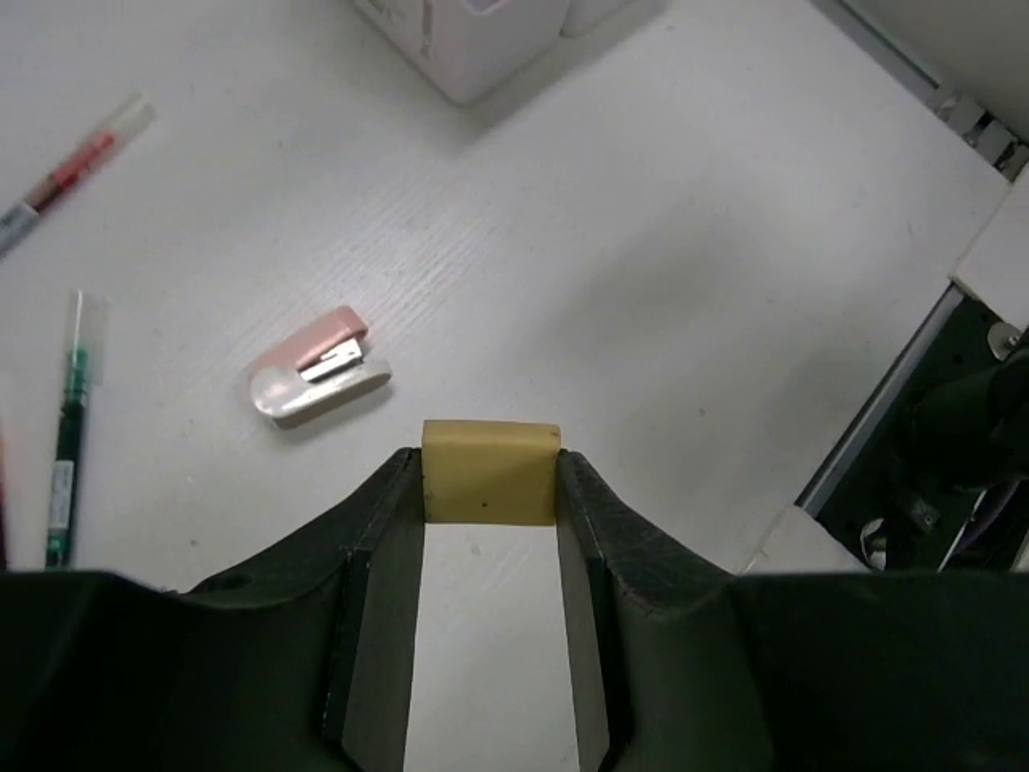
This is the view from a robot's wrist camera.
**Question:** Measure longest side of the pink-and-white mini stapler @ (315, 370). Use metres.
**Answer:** 0.056 metres

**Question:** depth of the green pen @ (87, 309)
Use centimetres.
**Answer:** 30.7 centimetres

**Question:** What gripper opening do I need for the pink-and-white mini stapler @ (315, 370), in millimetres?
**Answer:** 39 millimetres

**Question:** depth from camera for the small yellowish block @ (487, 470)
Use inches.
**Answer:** 5.6 inches

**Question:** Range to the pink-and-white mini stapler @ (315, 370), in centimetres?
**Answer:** 29.9 centimetres

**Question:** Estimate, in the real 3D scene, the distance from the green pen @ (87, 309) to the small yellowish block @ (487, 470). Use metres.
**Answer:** 0.271 metres

